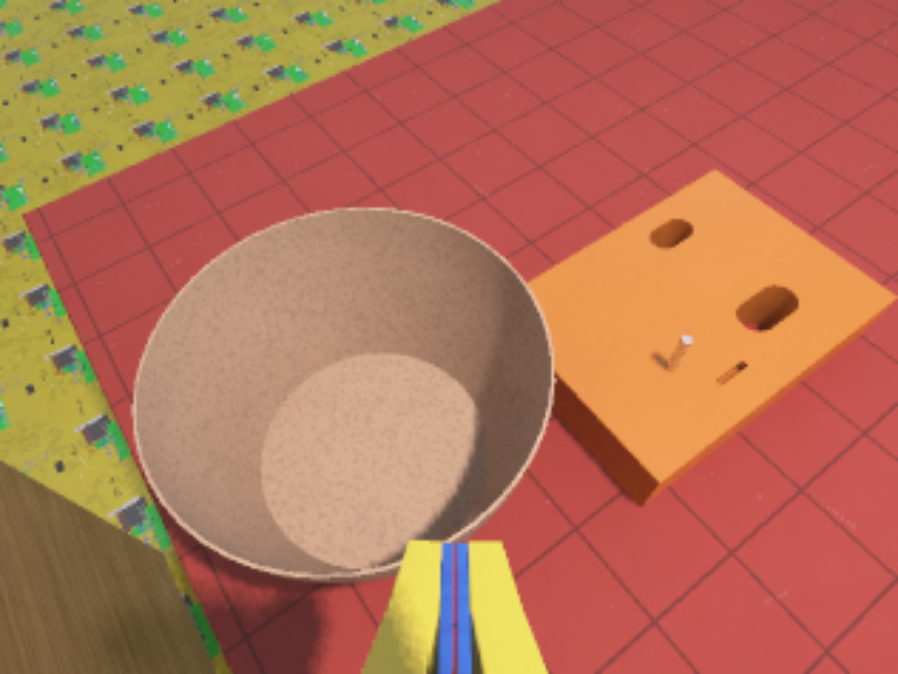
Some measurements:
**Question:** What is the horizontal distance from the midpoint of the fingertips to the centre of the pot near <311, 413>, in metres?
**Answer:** 0.127m

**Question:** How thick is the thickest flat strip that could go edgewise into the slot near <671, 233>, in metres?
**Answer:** 0.018m

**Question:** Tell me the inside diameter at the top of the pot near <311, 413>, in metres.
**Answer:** 0.184m

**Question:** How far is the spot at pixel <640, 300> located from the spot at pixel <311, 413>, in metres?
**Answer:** 0.213m

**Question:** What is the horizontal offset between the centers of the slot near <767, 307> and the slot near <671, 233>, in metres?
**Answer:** 0.074m

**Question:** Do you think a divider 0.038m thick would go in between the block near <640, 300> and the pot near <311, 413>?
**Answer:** No

